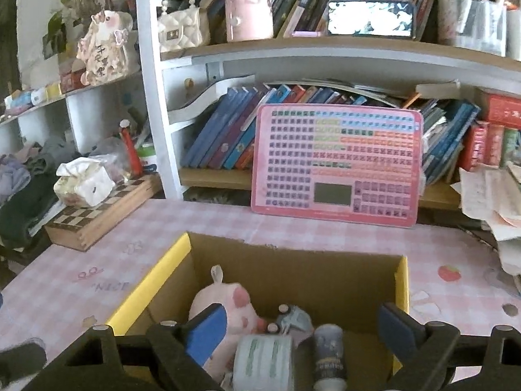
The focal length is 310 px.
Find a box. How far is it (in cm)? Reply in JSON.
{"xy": [403, 286], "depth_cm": 25.6}
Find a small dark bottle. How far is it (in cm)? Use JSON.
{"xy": [329, 357], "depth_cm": 29.3}
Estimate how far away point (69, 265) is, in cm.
47.0
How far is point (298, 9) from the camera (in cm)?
49.5
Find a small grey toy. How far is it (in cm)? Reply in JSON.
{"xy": [295, 319], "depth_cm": 32.6}
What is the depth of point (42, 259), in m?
0.49
